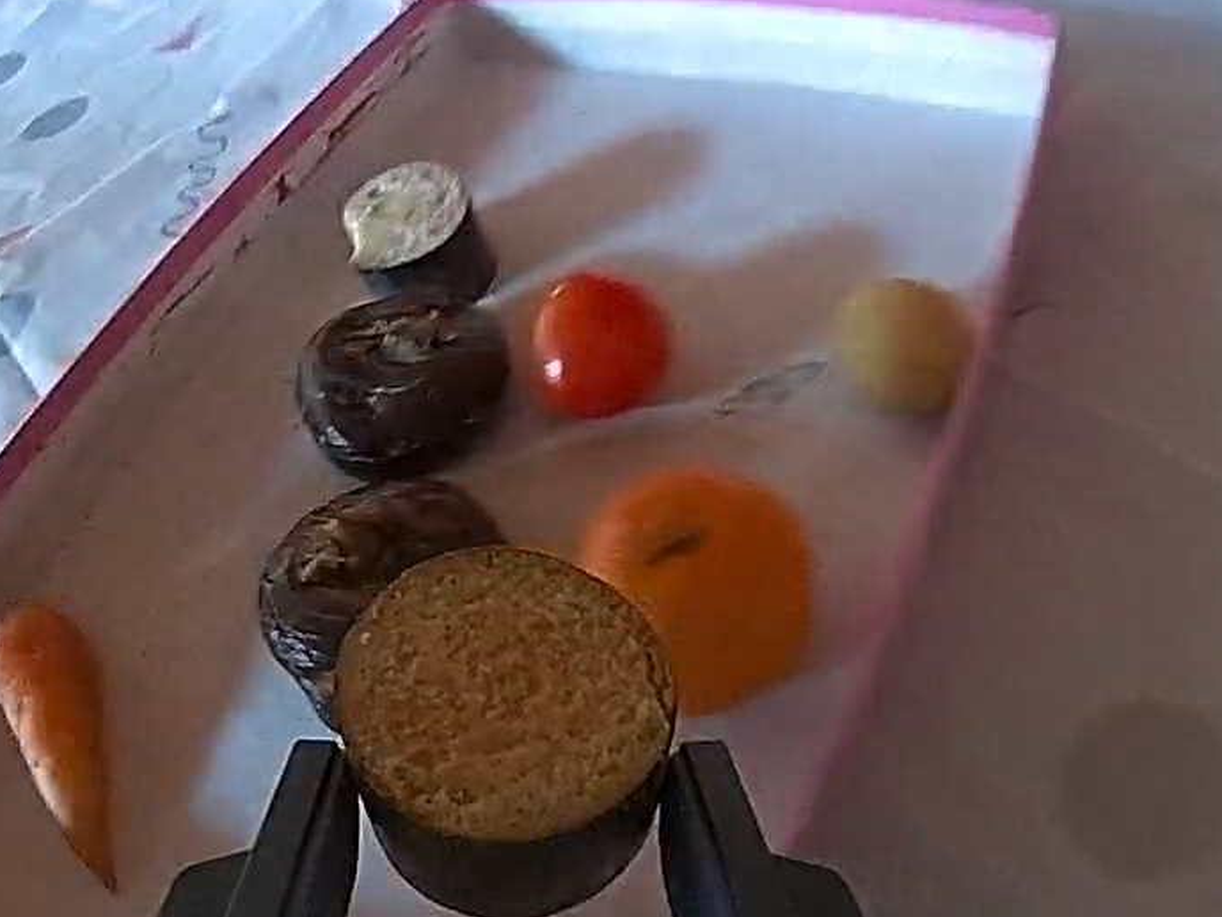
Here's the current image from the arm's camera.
Would a 1 centimetre slot accommodate the red fruit @ column 603, row 334 widthwise? Nope
How far apart, point to point, are the small yellow fruit @ column 899, row 334 and the red fruit @ column 603, row 334, in cm? Roughly is fine. Don't use digits. Six centimetres
Please identify which of the small yellow fruit @ column 899, row 334 and the orange @ column 702, row 551 is nearest the camera. The orange
